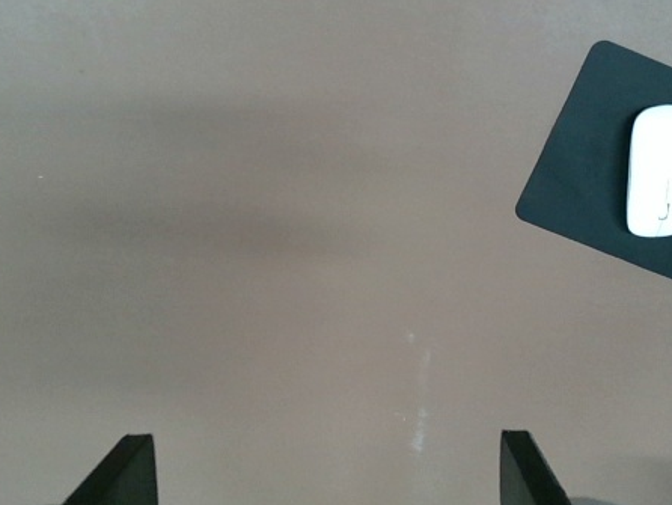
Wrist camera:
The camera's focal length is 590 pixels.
Estimate how far from the lens the spot at (589, 492) is. In mm, please. Number only. 602
Estimate the true distance between the spot at (348, 293) and the spot at (603, 175). In mm, please. Number only. 250
Distance, the spot at (589, 492) to the spot at (568, 211) in mm? Number only. 308
Estimate the distance that separates the spot at (387, 52) and the spot at (525, 187). In mm, please. Number only. 165
How far does the camera sit from the spot at (525, 187) in mm? Number only. 498
